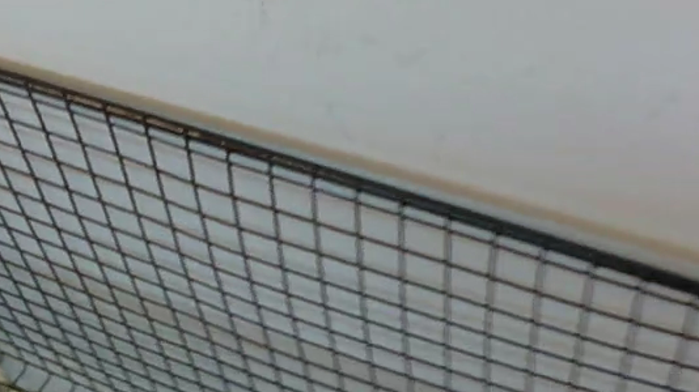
Prompt: What's the depth to the spot at column 436, row 3, in cm? Number only.
Response: 26.9

Prompt: Give the depth of the spot at column 45, row 180 relative to the camera. In cm, please. Number only.
Response: 40.3

Prompt: Could you estimate how far the spot at column 51, row 196 is from the camera, in cm? Number only.
Response: 41.5

Prompt: For this image, is the camera closer to the spot at column 359, row 34 or not, when compared with the spot at column 101, row 356?
Response: Yes.

Prompt: The spot at column 187, row 261 is how far from the camera, in cm? Number only.
Response: 41.5

Prompt: Check whether the distance from the camera to the spot at column 567, row 335 is below 20 centimetres.
Response: No.

